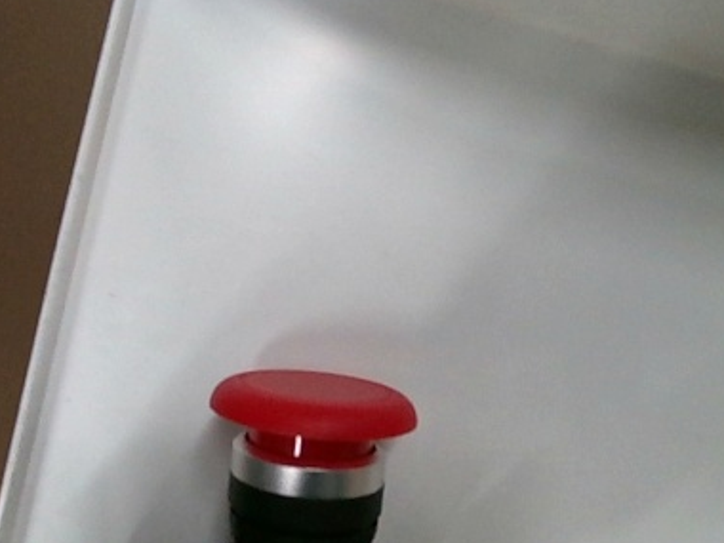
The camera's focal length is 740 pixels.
The surface at (294, 382) — depth?
The camera is 146 mm from the surface at (294, 382).
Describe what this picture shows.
A red mushroom-shaped push button with a silver collar and a black base sits in front of a plain white surface, with a brown area along the left edge.
Say the depth of the button located at (311, 406).
It's roughly 129 mm from the lens.
i need the depth for the surface at (463, 362)
163 mm from the camera.
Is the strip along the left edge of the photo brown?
Yes, there is a brown area along the left edge.
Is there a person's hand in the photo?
No, there is no hand in view.
